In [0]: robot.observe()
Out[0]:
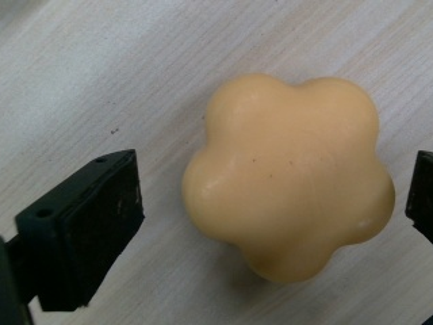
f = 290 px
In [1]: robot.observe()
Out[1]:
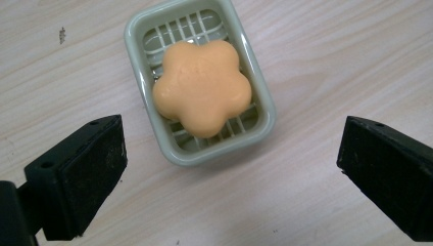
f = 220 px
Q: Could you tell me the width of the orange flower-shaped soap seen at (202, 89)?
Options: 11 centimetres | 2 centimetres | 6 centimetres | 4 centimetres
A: 6 centimetres
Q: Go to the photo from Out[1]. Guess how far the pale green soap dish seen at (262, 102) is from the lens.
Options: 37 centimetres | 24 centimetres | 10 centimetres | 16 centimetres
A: 16 centimetres
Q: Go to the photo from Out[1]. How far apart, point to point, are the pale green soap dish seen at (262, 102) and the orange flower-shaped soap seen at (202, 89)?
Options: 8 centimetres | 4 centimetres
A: 4 centimetres
